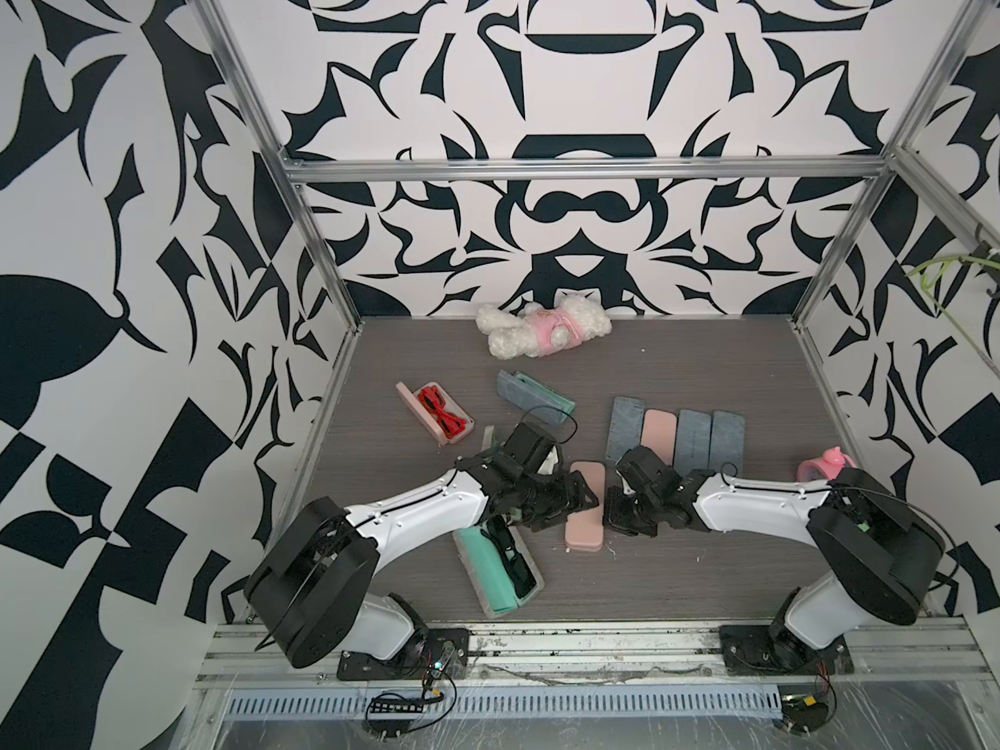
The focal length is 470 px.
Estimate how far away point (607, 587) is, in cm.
82.2
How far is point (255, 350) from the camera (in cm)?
88.0
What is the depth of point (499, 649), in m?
0.762
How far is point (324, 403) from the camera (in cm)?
112.4
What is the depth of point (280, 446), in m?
0.961
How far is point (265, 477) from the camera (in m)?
0.918
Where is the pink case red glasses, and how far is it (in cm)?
(448, 422), 101.7 cm
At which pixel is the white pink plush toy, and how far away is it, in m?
(535, 330), 1.078 m
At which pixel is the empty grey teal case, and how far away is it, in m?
(539, 399), 0.974 m
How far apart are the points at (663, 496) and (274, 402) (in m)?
0.771
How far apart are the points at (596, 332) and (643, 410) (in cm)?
21.8
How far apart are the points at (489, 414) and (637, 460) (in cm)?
41.6
